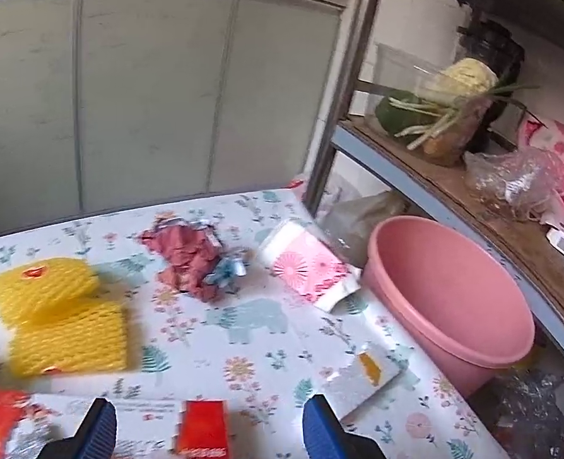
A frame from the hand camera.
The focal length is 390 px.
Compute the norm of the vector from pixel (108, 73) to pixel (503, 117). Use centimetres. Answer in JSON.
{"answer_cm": 91.8}

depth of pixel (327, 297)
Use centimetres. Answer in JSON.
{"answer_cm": 31.2}

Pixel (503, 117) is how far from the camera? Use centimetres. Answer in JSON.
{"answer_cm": 76.6}

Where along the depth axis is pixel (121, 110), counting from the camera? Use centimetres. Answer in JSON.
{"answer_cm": 91.1}

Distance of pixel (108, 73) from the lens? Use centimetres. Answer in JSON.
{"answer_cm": 83.3}

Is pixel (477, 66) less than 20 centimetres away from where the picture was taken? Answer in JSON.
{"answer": false}

